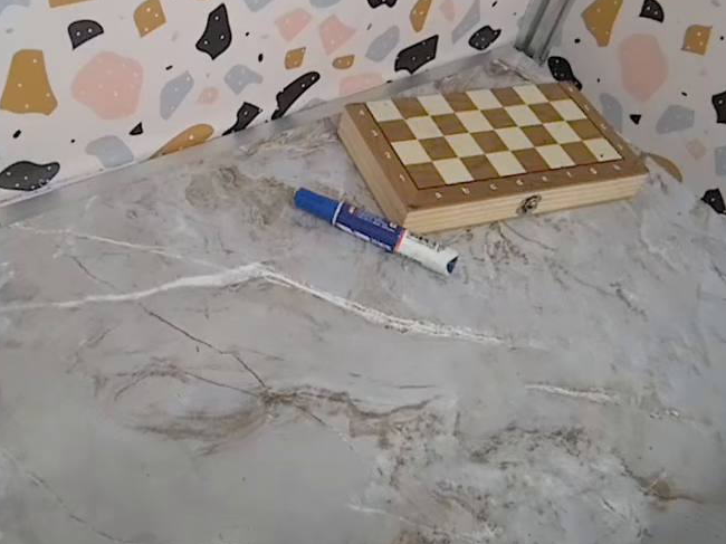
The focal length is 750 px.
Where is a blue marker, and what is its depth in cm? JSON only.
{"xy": [345, 215], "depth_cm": 56.8}
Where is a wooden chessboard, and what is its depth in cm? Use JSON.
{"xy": [465, 159], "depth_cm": 61.0}
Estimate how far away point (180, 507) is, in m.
0.422
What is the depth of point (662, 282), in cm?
59.9
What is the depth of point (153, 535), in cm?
41.0
